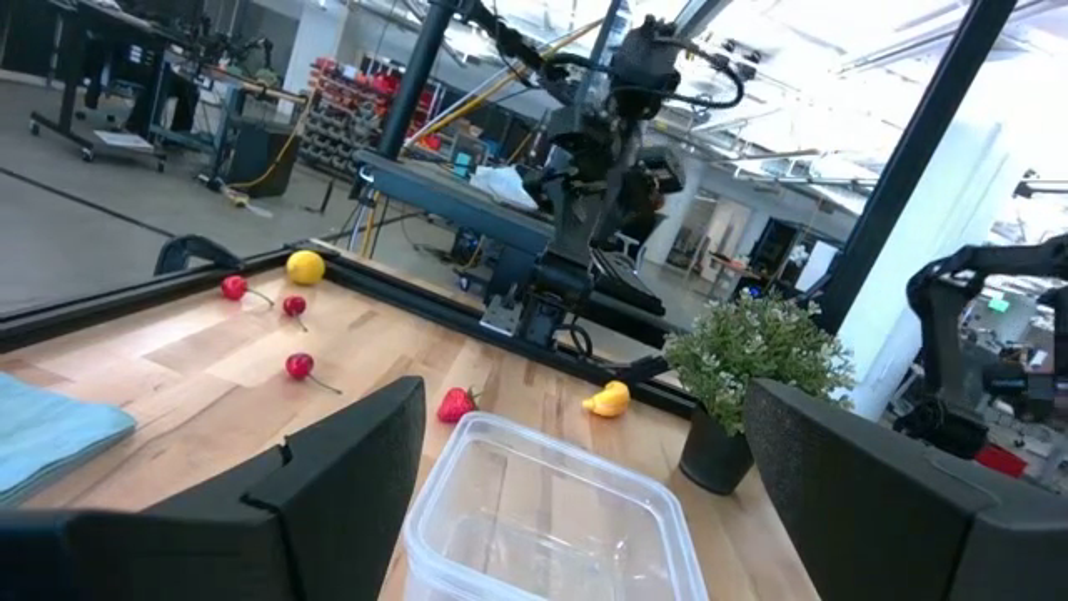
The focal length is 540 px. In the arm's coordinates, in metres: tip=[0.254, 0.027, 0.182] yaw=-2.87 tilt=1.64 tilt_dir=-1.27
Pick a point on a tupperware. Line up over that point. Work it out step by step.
Tupperware: at (551, 518)
Spot straight below the gripper: below the image
Offset right in the image ≈ 0.077 m
Offset up in the image ≈ 0.247 m
Image right, in the arm's axes = (cos(yaw), sin(yaw)) = (cos(-2.87), sin(-2.87)) = (-0.963, -0.268)
Image up, in the arm's axes = (-sin(yaw), cos(yaw)) = (0.268, -0.963)
Move = offset right × image right + offset up × image up = 0.077 × (-0.963, -0.268) + 0.247 × (0.268, -0.963) = (-0.008, -0.258) m
Goal = tip + move = (0.254, 0.027) + (-0.008, -0.258) = (0.246, -0.231) m
Length of the move = √((-0.008)² + (-0.258)²) = 0.258 m
Lined up before moving (within 0.02 m)? 0.258 ≥ 0.02, so no
